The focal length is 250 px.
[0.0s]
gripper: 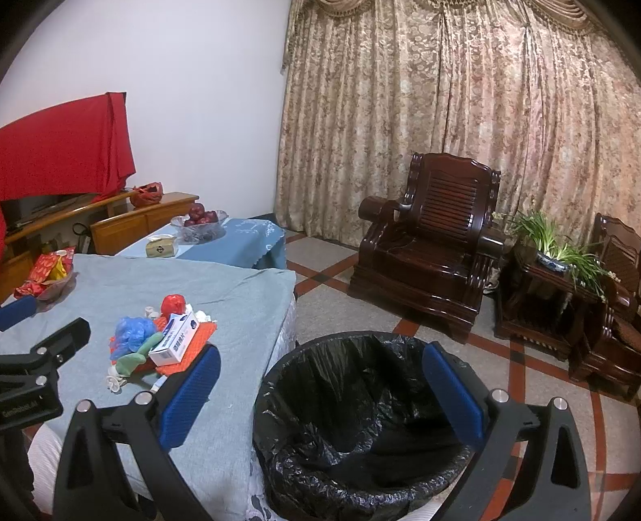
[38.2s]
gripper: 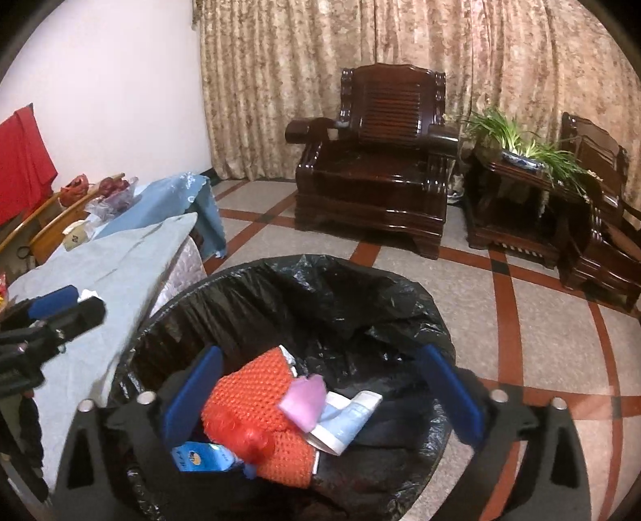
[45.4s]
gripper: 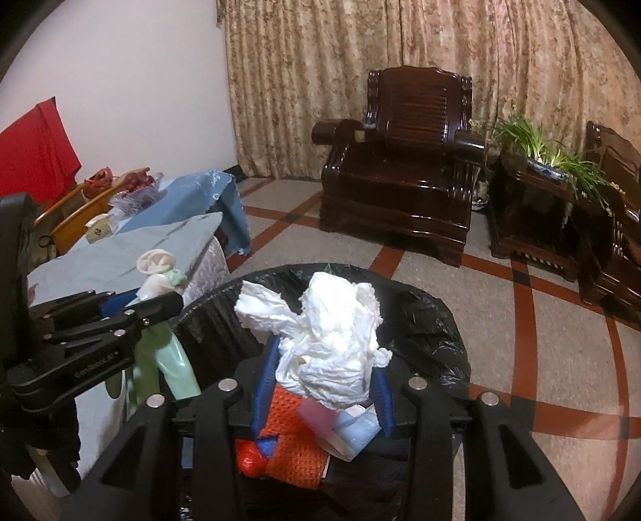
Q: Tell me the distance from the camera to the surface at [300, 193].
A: 2.00m
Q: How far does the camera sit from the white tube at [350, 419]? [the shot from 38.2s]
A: 0.20m
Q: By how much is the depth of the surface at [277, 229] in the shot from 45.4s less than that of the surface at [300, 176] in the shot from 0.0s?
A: 1.05m
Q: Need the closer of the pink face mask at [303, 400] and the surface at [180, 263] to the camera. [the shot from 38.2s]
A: the pink face mask at [303, 400]
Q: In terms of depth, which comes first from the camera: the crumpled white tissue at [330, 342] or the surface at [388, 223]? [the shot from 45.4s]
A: the crumpled white tissue at [330, 342]
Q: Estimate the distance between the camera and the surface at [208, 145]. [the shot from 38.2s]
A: 2.32m
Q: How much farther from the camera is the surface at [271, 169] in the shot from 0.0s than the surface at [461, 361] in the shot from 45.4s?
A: 2.48m
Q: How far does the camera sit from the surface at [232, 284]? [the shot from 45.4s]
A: 0.32m
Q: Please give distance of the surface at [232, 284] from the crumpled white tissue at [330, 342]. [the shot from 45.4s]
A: 0.26m
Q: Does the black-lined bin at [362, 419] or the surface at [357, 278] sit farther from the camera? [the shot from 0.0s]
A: the surface at [357, 278]
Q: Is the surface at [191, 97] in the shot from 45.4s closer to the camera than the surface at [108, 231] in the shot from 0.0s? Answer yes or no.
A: no
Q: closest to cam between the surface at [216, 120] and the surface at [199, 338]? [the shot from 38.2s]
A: the surface at [199, 338]
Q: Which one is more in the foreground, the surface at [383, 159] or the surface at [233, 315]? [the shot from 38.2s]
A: the surface at [233, 315]
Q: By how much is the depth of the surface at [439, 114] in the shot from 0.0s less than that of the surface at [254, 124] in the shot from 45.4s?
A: 0.64m
